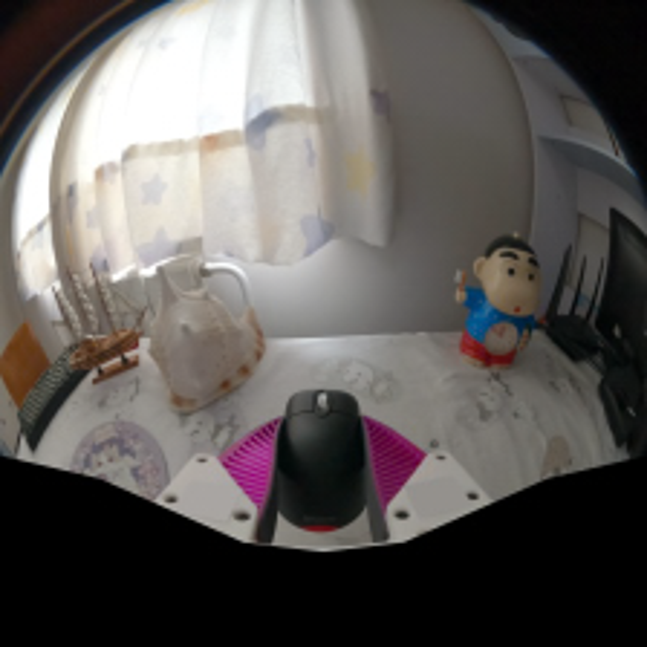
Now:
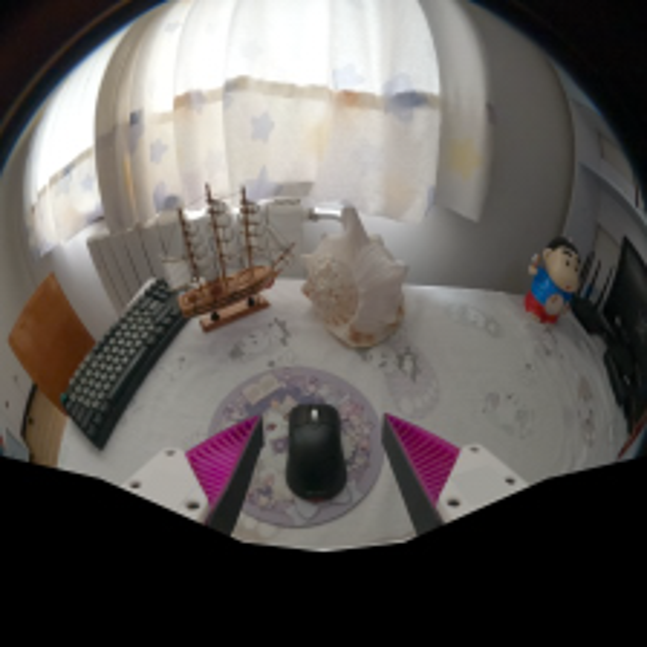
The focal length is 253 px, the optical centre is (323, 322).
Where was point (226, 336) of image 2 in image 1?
[102, 389]
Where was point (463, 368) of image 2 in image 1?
hidden
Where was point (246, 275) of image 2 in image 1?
[113, 337]
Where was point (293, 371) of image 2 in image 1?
[125, 425]
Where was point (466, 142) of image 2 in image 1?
[358, 151]
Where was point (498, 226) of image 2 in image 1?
[432, 248]
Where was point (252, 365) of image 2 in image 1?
[106, 415]
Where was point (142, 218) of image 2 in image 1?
[83, 279]
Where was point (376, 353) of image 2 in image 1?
[194, 419]
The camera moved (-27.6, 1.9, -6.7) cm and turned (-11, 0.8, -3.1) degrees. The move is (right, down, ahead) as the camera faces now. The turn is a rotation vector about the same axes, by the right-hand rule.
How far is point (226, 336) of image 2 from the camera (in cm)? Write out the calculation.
In image 1: (102, 389)
Lens distortion: too large to triangulate
Estimated depth ≈ 40.4 cm
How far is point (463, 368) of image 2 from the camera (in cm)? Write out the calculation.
In image 1: hidden, so can't triangulate
Estimated depth ≈ 37.2 cm
